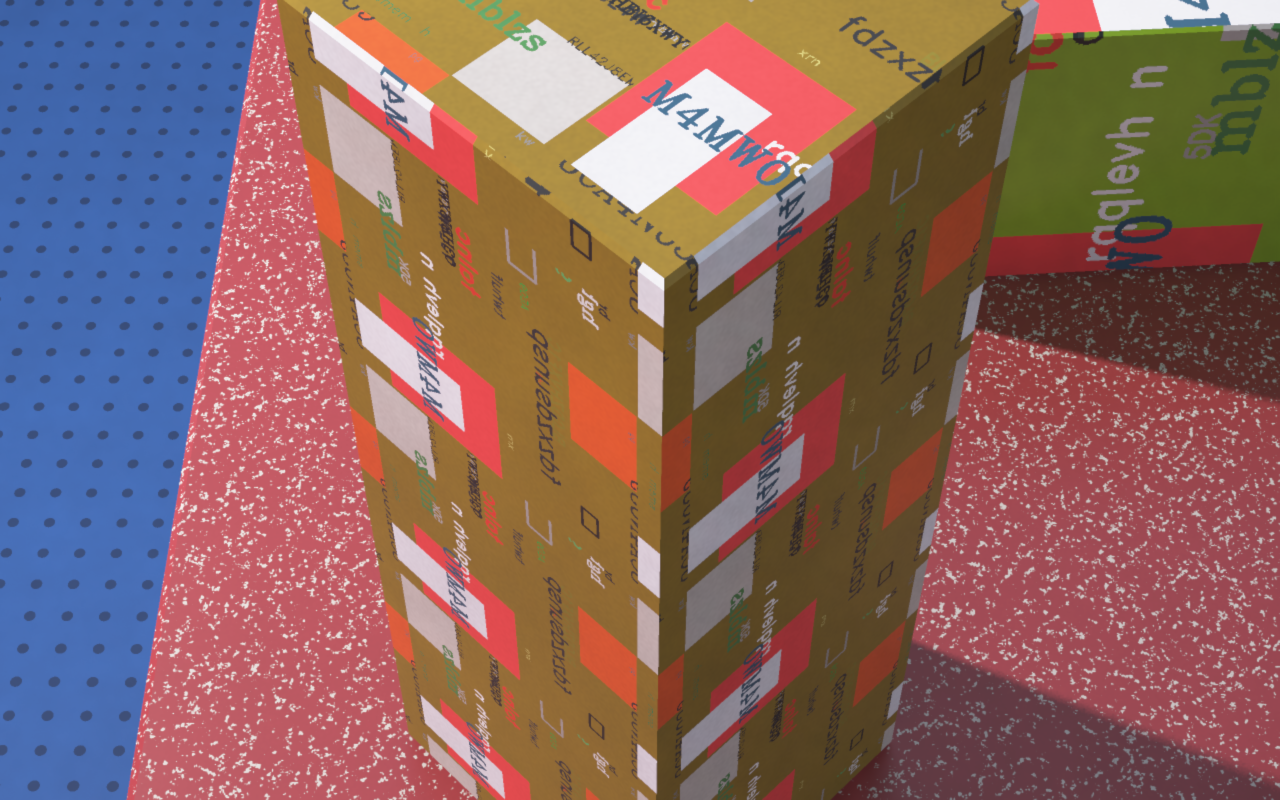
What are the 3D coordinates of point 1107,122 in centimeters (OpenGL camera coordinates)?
(10.0, 5.9, -45.0)

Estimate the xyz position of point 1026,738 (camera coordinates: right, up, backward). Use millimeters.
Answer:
(76, -67, -416)

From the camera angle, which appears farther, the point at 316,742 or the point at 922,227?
the point at 316,742

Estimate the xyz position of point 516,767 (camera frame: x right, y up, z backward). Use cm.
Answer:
(-2.2, -6.6, -37.6)

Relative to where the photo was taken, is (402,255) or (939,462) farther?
(939,462)

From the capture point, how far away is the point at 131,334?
4.734 ft

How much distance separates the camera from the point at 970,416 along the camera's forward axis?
46.4 centimetres

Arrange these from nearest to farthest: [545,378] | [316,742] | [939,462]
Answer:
[545,378]
[939,462]
[316,742]

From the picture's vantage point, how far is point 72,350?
1.434 m

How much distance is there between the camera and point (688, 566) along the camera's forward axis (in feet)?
0.937

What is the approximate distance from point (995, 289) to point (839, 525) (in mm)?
180

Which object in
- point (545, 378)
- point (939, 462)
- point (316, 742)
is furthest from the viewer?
point (316, 742)

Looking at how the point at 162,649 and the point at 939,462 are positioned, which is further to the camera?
the point at 162,649

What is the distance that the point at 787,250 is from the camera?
25.0 centimetres

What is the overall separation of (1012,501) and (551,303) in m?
0.217

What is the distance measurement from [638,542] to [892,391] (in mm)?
48

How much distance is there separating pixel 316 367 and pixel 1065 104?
0.174m

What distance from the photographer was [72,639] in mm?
1296

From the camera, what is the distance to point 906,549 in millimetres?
351

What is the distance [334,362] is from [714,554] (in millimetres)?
202

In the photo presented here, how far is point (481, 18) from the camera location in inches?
10.20

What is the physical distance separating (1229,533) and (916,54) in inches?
8.75

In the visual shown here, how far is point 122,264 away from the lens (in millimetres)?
1481
